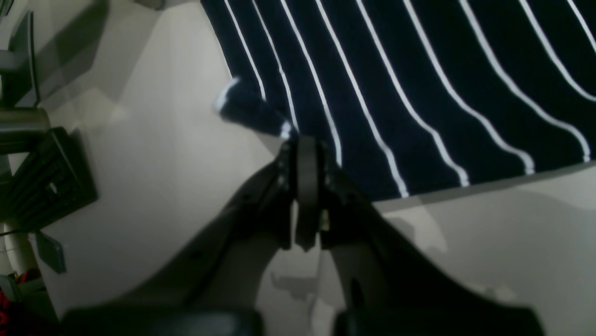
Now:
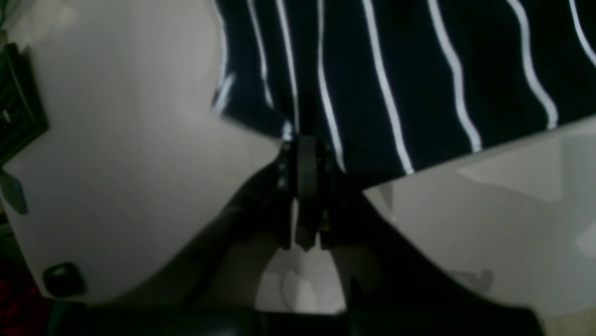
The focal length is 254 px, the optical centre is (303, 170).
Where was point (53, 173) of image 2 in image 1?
[93, 235]
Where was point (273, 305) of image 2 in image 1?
out of view
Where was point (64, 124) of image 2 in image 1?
[108, 194]
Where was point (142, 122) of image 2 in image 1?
[175, 193]
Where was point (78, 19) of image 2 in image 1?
[127, 115]
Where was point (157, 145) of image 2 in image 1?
[186, 212]
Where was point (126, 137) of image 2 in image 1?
[161, 205]
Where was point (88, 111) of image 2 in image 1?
[129, 184]
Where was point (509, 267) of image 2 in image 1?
hidden
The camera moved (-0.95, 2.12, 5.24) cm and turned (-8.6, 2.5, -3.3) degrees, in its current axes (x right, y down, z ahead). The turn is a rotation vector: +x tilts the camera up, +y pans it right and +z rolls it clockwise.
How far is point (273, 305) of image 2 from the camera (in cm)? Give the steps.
In image 1: out of view, so can't triangulate
Depth ≈ 24.9 cm
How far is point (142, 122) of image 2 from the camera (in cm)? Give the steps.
In image 1: (175, 193)
Lens distortion: small
With the camera's turn undone = (175, 193) rotated by (8.6, -2.5, 3.3) degrees = (161, 147)
Parallax in y = 147 − 122 = 25 px
Pixels from centre = 147 − 170 = -23 px
Depth = (focal length × move down − pixels from centre × move ahead) / parallax = (254 × 2.12 − (-23) × 5.24) / 25 = (538.48 − (-120.52)) / 25 = 659 / 25 = 26.4 cm
